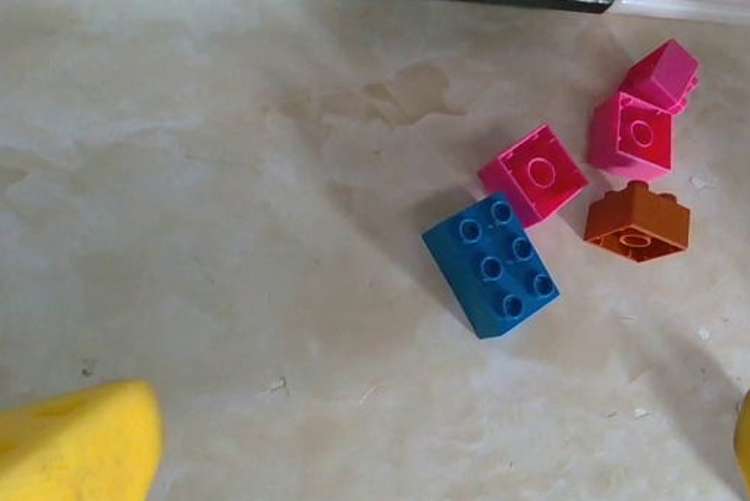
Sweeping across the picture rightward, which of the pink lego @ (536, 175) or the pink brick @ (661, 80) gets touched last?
The pink brick
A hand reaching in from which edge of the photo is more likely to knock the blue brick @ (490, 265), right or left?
Right
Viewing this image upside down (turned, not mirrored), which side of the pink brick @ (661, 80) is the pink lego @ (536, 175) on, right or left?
Right
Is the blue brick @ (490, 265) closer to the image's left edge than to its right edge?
No
